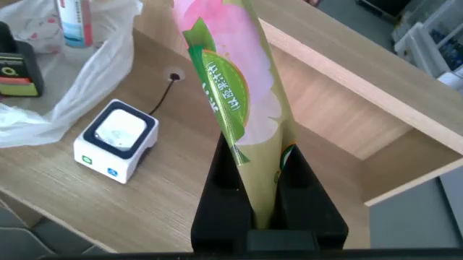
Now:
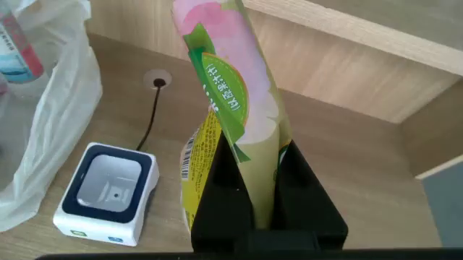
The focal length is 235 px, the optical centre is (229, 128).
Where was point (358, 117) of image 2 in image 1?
[329, 145]
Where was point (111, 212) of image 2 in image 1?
[116, 149]
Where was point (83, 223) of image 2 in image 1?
[94, 150]
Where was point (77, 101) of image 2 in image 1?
[112, 69]
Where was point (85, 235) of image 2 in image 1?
[90, 163]
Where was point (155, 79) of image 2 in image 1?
[172, 73]
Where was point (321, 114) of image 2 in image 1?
[299, 135]
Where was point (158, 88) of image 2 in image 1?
[172, 80]
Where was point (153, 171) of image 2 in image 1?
[154, 131]
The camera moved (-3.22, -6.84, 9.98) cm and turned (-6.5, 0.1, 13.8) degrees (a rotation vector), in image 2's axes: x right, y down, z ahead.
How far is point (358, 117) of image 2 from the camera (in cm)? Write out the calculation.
In image 1: (329, 145)
Lens distortion: small
Corrected for the turn = (329, 145) rotated by (6.5, -0.1, -13.8) degrees = (327, 94)
Parallax in x = 327 - 358 = -31 px
Pixels from centre = 327 - 229 = 98 px
Depth = (focal length × move right - pixels from centre × move ahead) / parallax = (235 × (-3.22) - 98 × 9.98) / (-31) = (-756.7 - 978.04) / (-31) = -1734.74 / (-31) = 56.0 cm
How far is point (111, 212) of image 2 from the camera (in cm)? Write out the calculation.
In image 1: (116, 149)
Lens distortion: small
Corrected for the turn = (116, 149) rotated by (6.5, -0.1, -13.8) degrees = (122, 149)
Parallax in y = 149 - 212 = -63 px
Pixels from centre = 149 - 128 = 21 px
Depth = (focal length × move down - pixels from centre × move ahead) / parallax = (235 × (-6.84) - 21 × 9.98) / (-63) = (-1607.4 - 209.58) / (-63) = -1816.98 / (-63) = 28.8 cm
